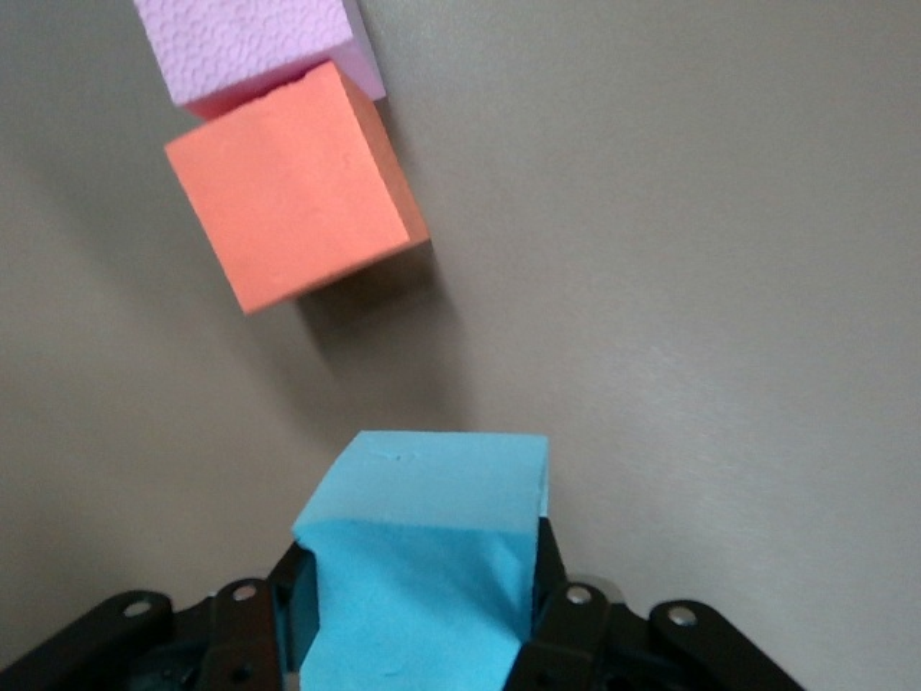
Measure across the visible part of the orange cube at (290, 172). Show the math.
True size ≈ 6.0 cm
Edges: (255, 100), (341, 275)
Size in the image = √((341 - 255)² + (275 - 100)²) = 195 px
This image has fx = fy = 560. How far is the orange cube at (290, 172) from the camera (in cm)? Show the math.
Distance = focal length × true size / size in the image = 560 × 6.0 / 195 = 17.2 cm
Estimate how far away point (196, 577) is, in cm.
27.4
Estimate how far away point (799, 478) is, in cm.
25.1
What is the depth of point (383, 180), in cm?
17.8
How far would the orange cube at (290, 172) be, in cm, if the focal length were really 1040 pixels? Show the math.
Distance = focal length × true size / size in the image = 1040 × 6.0 / 195 = 32.0 cm
